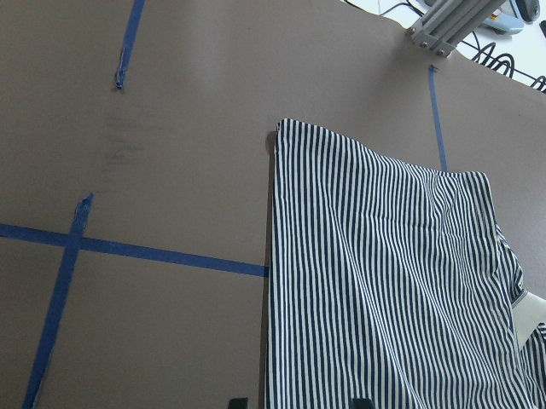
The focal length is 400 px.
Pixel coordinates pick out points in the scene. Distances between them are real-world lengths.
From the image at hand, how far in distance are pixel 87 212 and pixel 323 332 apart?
0.735 ft

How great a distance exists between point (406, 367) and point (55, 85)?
16.05 inches

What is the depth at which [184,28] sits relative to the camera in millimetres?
423

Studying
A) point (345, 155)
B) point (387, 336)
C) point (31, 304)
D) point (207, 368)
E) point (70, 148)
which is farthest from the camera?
point (345, 155)

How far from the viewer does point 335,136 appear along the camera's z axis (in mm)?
427

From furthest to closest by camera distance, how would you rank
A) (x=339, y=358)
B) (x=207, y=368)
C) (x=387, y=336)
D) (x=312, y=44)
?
1. (x=312, y=44)
2. (x=387, y=336)
3. (x=339, y=358)
4. (x=207, y=368)

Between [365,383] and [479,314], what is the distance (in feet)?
0.56

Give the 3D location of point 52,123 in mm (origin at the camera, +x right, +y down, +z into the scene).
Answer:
(-184, -70, 329)

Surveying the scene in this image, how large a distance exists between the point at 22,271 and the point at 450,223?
43.1 cm

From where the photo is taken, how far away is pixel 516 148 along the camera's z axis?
595 mm

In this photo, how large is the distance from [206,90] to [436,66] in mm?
369

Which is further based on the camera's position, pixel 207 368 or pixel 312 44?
pixel 312 44

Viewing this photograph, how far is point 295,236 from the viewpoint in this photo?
0.38 metres

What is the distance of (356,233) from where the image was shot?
0.41 m

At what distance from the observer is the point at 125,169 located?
340 mm

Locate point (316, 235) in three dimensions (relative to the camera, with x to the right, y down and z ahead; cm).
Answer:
(4.2, 2.8, 38.9)

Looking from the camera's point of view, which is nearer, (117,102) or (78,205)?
(78,205)

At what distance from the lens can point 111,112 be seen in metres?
0.35

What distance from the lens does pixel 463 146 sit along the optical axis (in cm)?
54.4

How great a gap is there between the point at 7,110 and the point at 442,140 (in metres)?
0.49

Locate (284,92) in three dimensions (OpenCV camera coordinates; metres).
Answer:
(0.013, -0.130, 0.449)

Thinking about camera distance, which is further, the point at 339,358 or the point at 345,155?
the point at 345,155

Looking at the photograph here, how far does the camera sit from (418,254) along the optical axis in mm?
437
